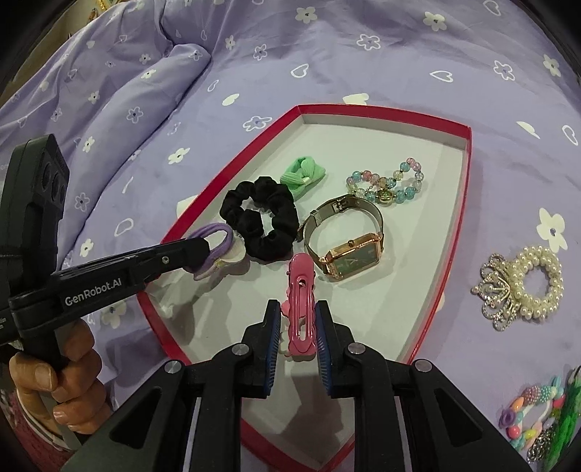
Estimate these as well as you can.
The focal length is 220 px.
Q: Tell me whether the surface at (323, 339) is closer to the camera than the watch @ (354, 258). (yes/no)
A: yes
